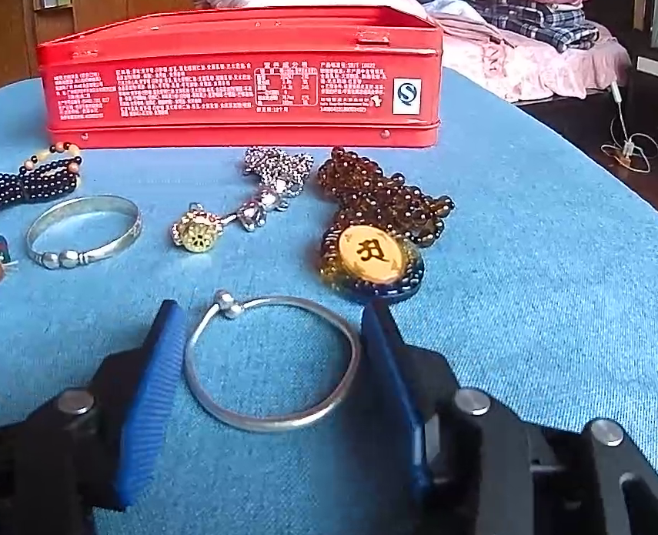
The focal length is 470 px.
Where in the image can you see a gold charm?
(199,231)

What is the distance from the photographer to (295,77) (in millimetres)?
238

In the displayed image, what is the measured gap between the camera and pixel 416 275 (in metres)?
0.15

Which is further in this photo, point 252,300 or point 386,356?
point 252,300

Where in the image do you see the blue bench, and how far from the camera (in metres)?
[582, 311], 0.137 metres

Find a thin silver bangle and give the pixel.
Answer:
(274, 362)

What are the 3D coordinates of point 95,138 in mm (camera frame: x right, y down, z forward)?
(-141, -76, 254)

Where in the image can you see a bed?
(543, 57)

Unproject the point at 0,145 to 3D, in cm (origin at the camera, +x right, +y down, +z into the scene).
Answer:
(-23.3, -8.0, 26.9)

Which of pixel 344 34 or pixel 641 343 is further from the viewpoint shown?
pixel 344 34

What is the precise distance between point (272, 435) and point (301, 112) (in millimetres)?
191

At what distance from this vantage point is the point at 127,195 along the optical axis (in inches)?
7.91

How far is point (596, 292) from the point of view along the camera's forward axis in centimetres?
14.5

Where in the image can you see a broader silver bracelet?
(83,232)

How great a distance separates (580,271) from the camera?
0.16m

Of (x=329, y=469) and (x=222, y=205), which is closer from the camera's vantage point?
(x=329, y=469)

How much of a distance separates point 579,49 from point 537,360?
6.264ft

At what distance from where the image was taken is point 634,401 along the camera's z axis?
0.343ft

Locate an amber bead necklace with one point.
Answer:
(382,226)

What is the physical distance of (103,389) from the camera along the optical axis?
0.08 m

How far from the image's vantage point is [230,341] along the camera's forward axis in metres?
0.13

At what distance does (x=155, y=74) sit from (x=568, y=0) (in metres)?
1.79

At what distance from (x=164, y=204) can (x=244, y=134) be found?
8.1 centimetres
